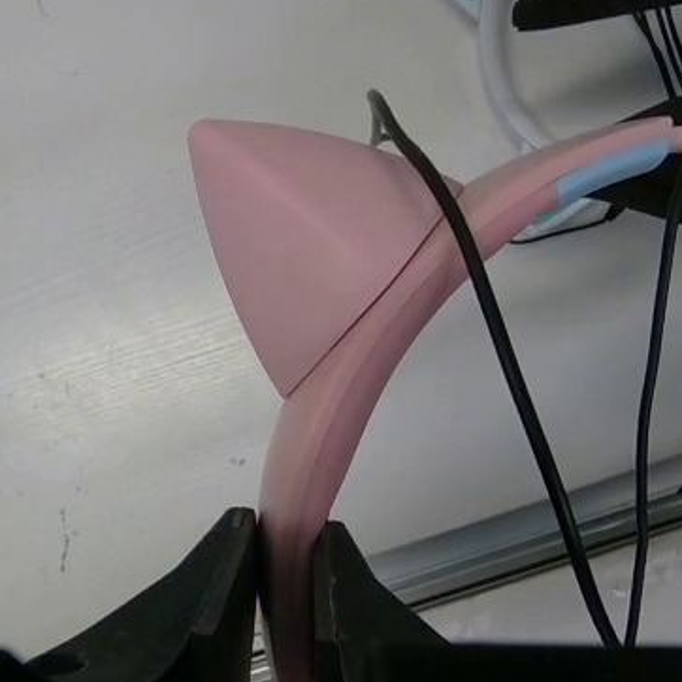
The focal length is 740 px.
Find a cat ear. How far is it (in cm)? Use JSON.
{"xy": [317, 217], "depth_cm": 12.2}
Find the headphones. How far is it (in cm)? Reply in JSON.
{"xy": [338, 251], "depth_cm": 12.2}
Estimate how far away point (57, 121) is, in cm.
44.1
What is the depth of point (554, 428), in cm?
45.3
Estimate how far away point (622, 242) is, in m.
0.438
